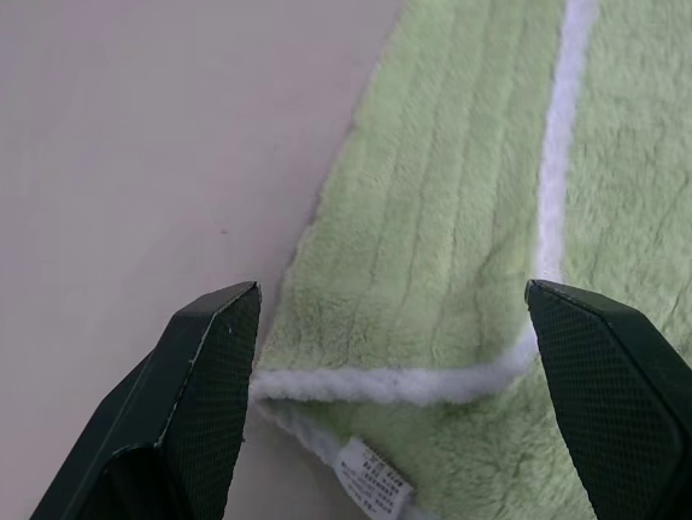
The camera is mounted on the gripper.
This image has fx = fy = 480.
1. Camera-wise, the small white label @ 374,480 or the spot at pixel 189,313, which is closer?
spot at pixel 189,313
2. Report the point-to-point distance between the spot at pixel 341,472 and the small white label @ 374,480. Give it in centimetres.
0.9
3. The spot at pixel 316,239 and the spot at pixel 468,253: distance (centimetres)?
5.0
